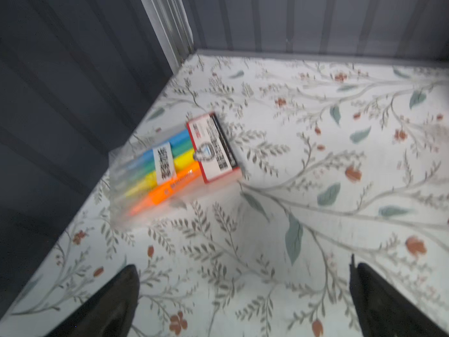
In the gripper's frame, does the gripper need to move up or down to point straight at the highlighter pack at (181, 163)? down
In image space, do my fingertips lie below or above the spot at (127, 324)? above
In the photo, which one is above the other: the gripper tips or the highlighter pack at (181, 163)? the highlighter pack at (181, 163)
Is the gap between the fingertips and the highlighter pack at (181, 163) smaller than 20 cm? yes
